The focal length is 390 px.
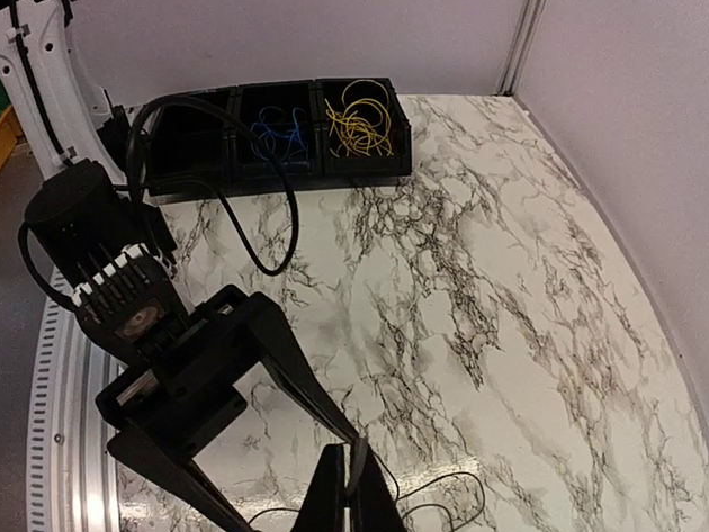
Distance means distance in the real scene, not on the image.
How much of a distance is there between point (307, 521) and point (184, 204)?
0.514 m

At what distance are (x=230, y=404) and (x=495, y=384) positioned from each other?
0.291 meters

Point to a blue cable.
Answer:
(295, 133)

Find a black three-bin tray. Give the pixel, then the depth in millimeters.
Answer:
(196, 182), 483 millimeters

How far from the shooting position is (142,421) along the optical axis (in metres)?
0.162

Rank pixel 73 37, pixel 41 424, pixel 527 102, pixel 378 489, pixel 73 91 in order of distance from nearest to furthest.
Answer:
1. pixel 378 489
2. pixel 73 91
3. pixel 41 424
4. pixel 73 37
5. pixel 527 102

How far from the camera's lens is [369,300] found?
43.5 centimetres

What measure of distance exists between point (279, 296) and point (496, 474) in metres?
0.301

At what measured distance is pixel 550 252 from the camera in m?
0.495

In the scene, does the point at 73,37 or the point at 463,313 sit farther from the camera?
the point at 73,37

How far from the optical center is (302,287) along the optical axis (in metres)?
0.439

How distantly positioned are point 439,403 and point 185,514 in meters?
0.275

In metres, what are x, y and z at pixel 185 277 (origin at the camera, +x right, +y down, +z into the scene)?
(-0.203, 0.014, 0.435)

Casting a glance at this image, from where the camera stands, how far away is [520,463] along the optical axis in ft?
1.103

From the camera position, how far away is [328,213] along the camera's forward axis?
1.655 ft

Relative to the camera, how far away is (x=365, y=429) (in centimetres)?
35.4

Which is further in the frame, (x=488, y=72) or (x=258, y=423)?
(x=488, y=72)

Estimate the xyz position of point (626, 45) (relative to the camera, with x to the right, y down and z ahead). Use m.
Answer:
(0.427, -0.342, 0.434)

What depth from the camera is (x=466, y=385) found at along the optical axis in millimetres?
384
